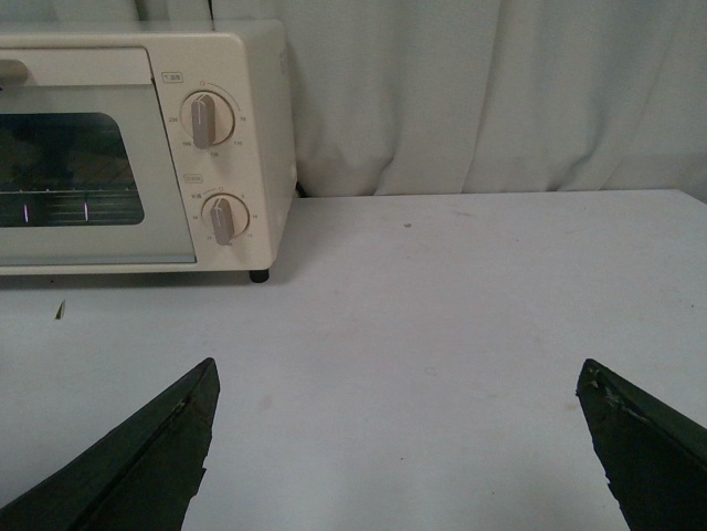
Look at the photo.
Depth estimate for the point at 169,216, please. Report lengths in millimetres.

341 mm

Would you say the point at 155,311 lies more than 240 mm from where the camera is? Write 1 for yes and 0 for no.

1

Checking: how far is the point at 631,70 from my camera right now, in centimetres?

47.0 cm

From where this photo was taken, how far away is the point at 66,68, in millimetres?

281 mm

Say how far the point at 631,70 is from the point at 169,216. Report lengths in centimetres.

49.2 cm

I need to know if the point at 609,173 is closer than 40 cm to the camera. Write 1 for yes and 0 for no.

0

